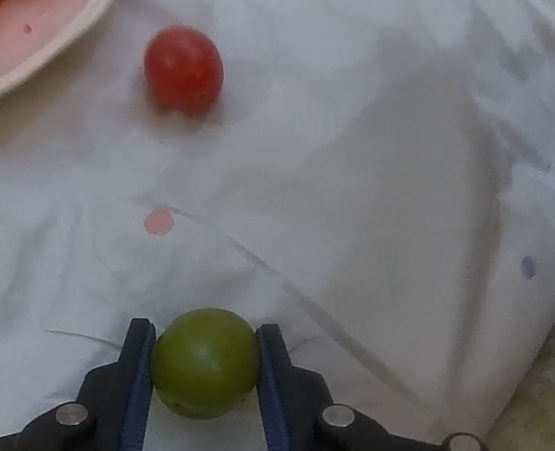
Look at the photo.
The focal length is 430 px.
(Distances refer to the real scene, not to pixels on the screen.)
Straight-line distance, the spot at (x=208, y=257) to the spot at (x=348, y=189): 59 millimetres.
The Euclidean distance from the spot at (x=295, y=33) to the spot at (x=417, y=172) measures 84 millimetres.
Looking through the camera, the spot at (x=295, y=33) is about 184 millimetres away.
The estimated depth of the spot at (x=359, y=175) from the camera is 162 millimetres.
